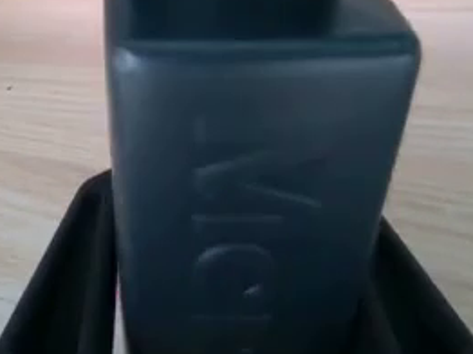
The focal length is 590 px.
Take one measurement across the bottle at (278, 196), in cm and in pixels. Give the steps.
True size ≈ 3.4 cm
Edges: (114, 196), (383, 196)
Size in the image = 383 - 114 = 269 px
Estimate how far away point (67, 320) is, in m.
0.090
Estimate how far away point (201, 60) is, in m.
0.063
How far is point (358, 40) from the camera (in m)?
0.064
